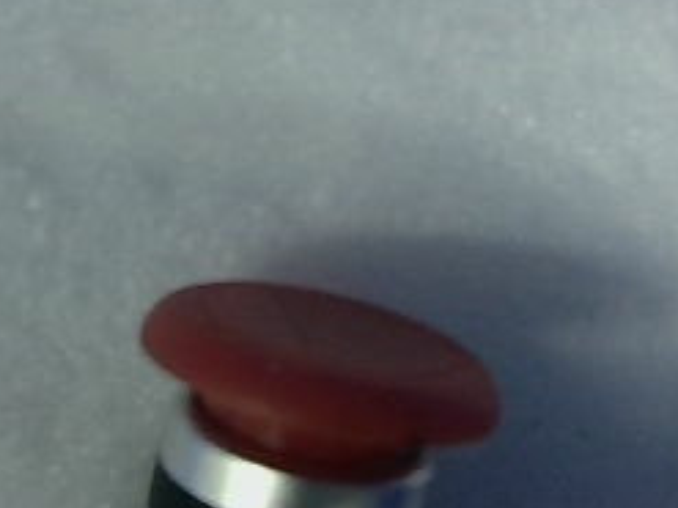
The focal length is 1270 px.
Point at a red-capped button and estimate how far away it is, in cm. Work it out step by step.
Pixel: (317, 383)
Edges: (143, 337), (490, 432)
Size in the image = sqrt((490 - 143)^2 + (432 - 337)^2) = 360 px
Actual size ≈ 3.9 cm
Distance from the camera = focal length * actual size / size in the image = 1270 * 3.9 / 360 = 13.8 cm
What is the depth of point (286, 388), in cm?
13.0
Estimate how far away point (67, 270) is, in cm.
15.1
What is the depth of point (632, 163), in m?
0.157
